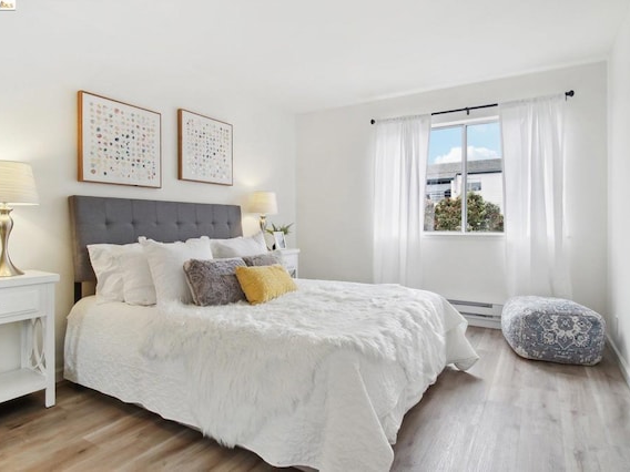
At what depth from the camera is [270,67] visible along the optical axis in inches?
139

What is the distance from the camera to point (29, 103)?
8.42 feet

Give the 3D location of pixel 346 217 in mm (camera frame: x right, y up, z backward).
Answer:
(391, 224, -4733)

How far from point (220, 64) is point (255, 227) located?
171 cm

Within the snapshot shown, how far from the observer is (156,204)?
320 cm

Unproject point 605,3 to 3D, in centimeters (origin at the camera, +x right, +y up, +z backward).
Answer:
(193, 154, -252)

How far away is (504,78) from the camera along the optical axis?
12.4 ft

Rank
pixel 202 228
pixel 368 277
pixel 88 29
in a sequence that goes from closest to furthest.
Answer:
pixel 88 29 → pixel 202 228 → pixel 368 277

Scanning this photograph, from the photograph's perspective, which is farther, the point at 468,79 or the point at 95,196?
the point at 468,79

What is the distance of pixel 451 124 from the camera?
415cm

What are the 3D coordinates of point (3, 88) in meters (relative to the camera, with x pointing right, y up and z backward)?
(-1.92, 0.92, -2.45)

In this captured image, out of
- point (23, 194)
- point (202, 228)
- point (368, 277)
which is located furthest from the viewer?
point (368, 277)

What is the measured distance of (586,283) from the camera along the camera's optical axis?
3472mm

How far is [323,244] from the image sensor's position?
4897mm

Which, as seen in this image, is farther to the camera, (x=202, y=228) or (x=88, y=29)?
(x=202, y=228)

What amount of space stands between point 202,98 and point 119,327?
2.34 metres

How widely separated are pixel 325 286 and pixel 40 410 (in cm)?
191

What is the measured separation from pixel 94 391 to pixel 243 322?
137 centimetres

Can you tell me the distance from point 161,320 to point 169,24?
2059 millimetres

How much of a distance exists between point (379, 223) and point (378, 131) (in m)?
1.06

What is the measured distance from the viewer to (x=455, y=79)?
3.84 metres

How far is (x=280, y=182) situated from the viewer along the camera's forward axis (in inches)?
188

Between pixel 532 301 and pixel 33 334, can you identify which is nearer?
pixel 33 334
